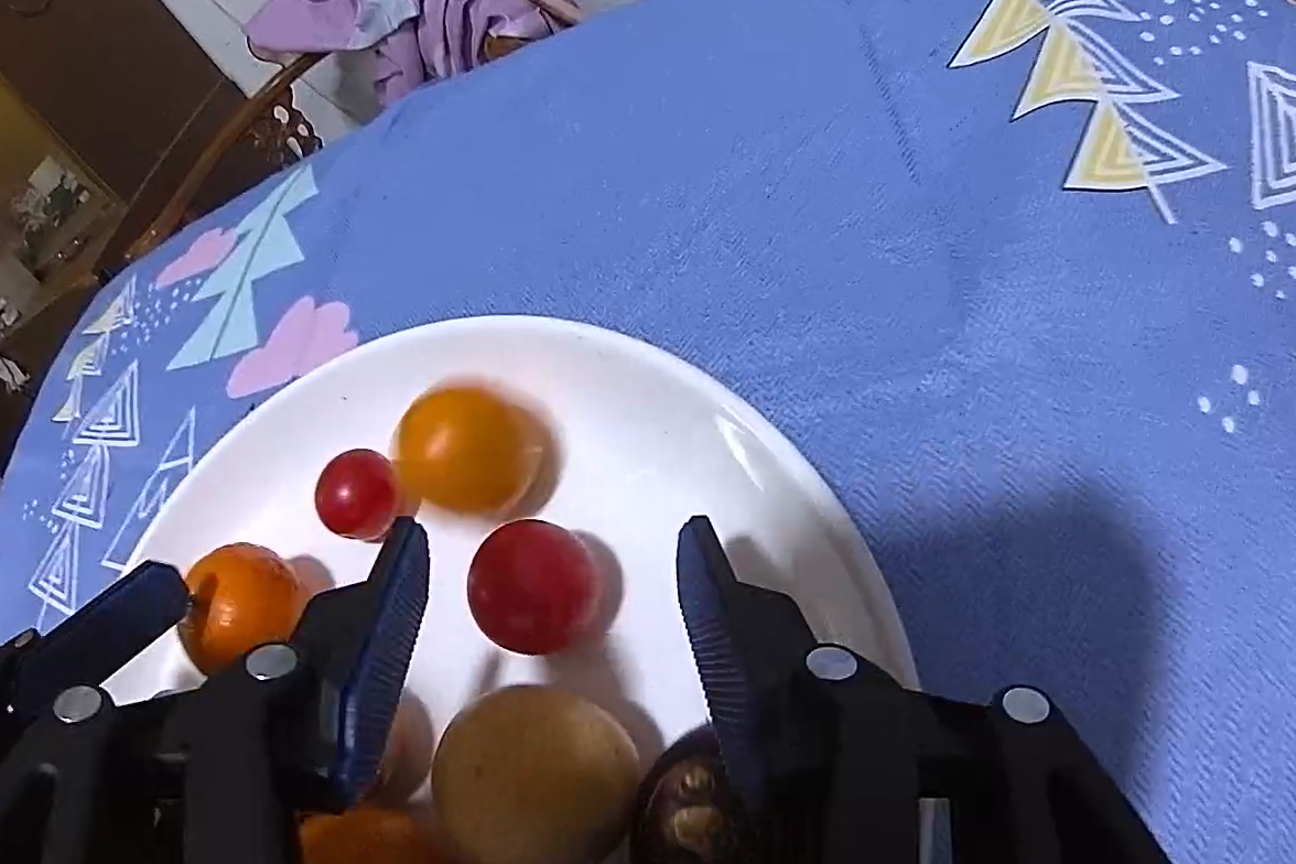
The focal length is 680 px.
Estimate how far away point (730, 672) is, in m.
0.077
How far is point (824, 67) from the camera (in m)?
0.235
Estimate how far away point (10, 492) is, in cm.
40.2
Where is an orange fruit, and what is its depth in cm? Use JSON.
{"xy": [248, 598], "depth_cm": 16.6}
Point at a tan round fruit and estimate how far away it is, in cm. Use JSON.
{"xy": [536, 771], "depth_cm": 10.9}
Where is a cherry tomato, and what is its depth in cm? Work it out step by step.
Pixel: (529, 583)
Edges: (467, 580), (599, 594)
Span in pixels = √((599 - 467)² + (594 - 580)²) = 133 px
Real span ≈ 3.0 cm
Depth = focal length × real span / span in pixels = 680 × 3.0 / 133 = 15.3 cm
